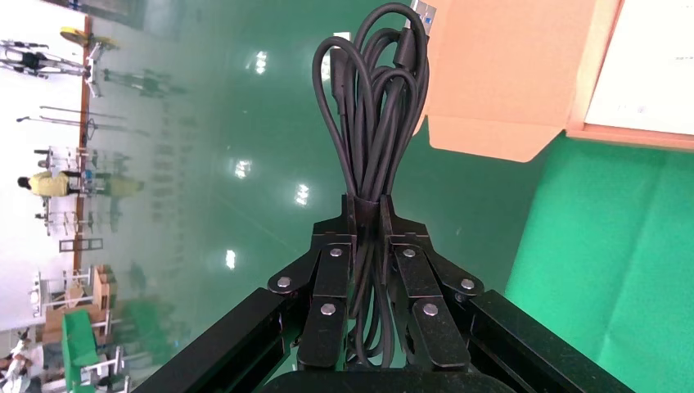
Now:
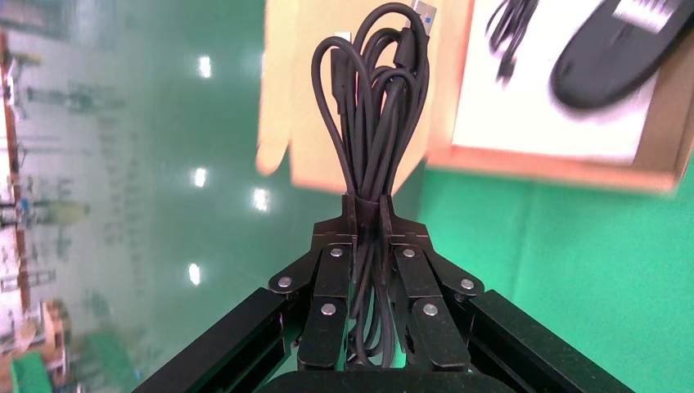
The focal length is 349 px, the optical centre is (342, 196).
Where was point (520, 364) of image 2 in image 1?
on the gripper
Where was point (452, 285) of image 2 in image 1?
on the gripper
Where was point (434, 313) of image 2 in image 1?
on the gripper
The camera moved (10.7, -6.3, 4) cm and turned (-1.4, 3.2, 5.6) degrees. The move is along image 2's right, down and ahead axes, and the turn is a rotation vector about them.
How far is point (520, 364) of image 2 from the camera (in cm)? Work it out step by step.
In image 1: it moves with the camera, so can't triangulate
Depth: about 8.7 cm
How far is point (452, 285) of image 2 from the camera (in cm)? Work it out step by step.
In image 1: it moves with the camera, so can't triangulate
Depth: about 10.5 cm
